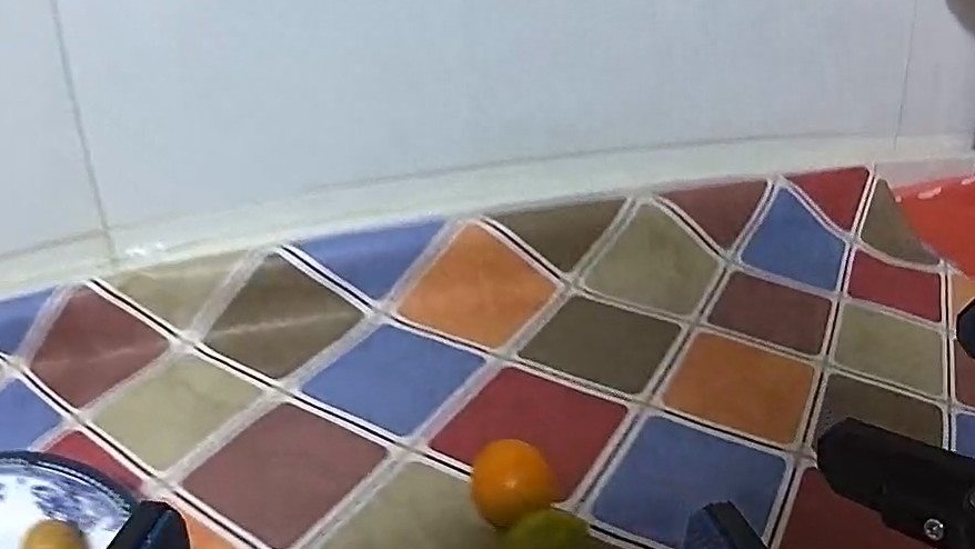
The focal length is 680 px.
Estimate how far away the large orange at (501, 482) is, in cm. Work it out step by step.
True span ≈ 3.0 cm
Endpoints: (472, 498), (546, 460)
Span in the image = √((546 - 472)² + (498 - 460)²) = 83 px
Distance = focal length · true span / span in the image = 680 · 3.0 / 83 = 24.6 cm
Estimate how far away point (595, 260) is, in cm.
39.2
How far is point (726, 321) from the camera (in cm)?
35.6
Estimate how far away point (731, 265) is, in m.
0.403
